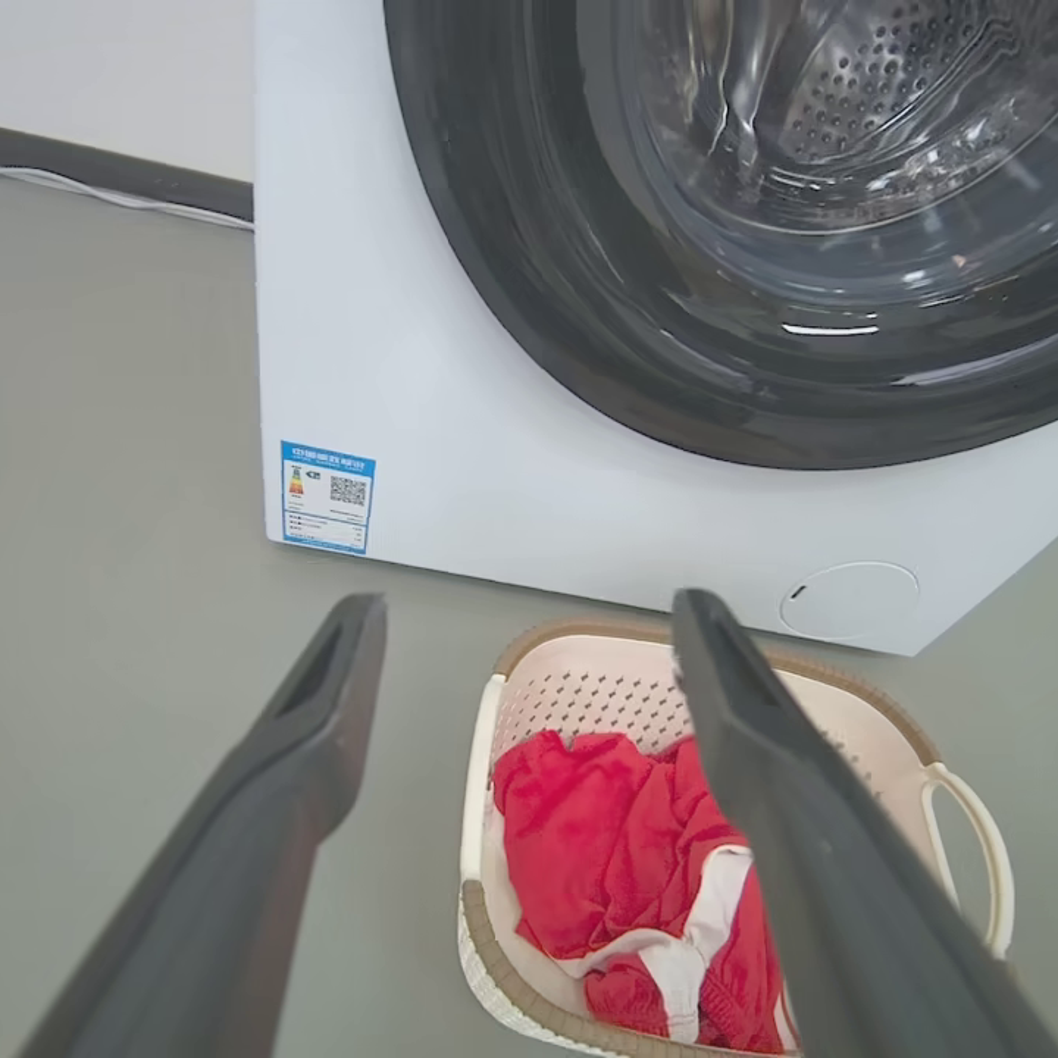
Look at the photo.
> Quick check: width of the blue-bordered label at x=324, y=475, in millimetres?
Just about 77 mm.
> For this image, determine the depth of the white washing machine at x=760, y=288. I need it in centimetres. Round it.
The depth is 44 cm.
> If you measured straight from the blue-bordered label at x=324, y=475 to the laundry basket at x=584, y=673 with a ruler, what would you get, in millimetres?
That's roughly 271 mm.
